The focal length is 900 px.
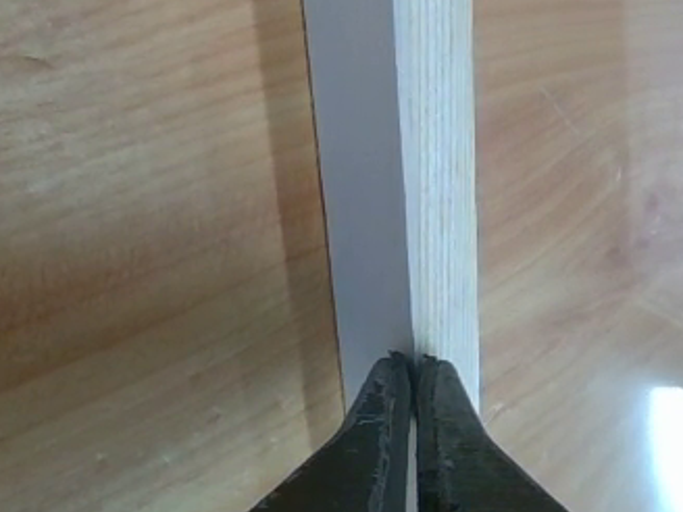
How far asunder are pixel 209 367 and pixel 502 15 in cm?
8.4

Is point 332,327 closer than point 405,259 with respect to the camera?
No

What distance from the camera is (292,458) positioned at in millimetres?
162

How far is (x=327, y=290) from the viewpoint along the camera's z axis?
0.511ft

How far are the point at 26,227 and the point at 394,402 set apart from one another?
52mm

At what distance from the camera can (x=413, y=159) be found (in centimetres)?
13.2

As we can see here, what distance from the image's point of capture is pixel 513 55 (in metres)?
0.172

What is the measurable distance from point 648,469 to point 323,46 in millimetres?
198

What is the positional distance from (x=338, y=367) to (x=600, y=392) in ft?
0.341

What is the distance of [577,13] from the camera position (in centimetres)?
18.2

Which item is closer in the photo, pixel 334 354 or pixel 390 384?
pixel 390 384

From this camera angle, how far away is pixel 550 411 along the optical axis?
0.728 feet

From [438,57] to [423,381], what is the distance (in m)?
0.047

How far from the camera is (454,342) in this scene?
0.487 feet

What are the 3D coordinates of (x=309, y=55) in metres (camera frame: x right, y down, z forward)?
(-0.005, -0.030, 0.138)

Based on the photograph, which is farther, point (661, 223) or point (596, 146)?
point (661, 223)

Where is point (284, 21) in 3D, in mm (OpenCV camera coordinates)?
(-8, -34, 134)

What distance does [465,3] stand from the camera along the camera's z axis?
0.129 metres

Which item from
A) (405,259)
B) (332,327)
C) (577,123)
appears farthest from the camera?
(577,123)

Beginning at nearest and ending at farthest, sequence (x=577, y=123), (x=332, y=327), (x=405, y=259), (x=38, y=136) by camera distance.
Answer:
(x=38, y=136) < (x=405, y=259) < (x=332, y=327) < (x=577, y=123)

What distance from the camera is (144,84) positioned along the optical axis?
122 millimetres

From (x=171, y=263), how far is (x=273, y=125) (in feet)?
0.084

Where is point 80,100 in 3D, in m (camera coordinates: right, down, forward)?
(-0.032, -0.019, 0.116)
